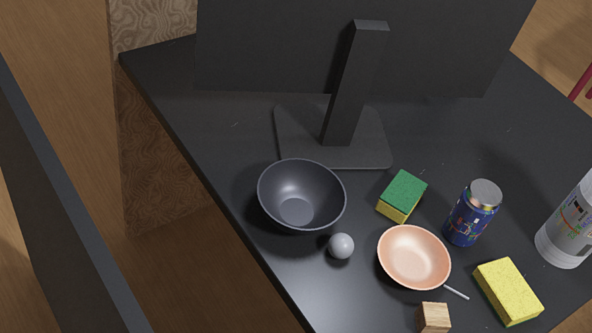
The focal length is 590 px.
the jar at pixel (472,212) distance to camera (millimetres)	948
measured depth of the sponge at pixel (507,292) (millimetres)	938
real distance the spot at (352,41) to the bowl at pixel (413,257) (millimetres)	371
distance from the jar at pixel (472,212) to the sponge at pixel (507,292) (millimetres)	137
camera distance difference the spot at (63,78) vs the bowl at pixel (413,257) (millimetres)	1086
